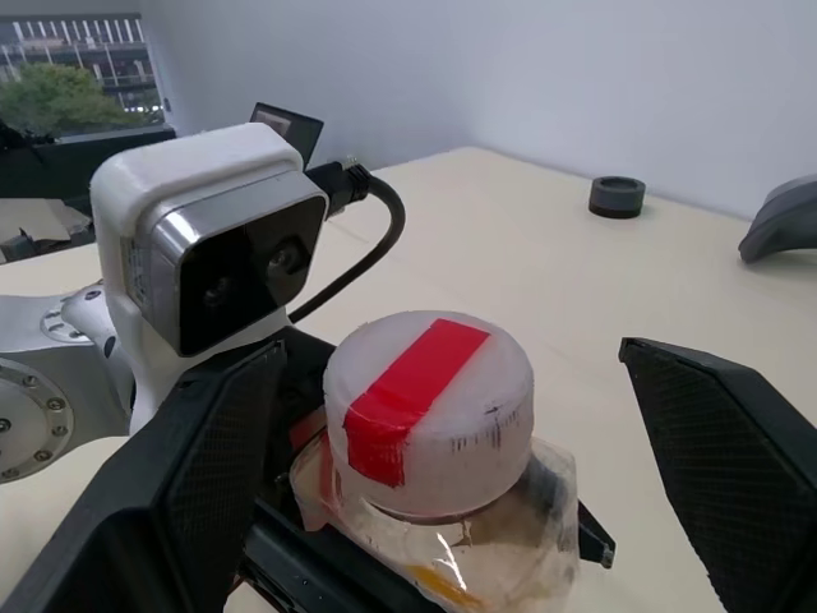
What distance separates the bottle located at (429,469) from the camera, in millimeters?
82 mm
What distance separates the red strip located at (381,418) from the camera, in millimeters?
83 mm
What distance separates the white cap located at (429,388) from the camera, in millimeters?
87 mm
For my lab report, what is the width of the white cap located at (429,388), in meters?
0.038 m
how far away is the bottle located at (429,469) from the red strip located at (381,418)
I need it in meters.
0.011 m
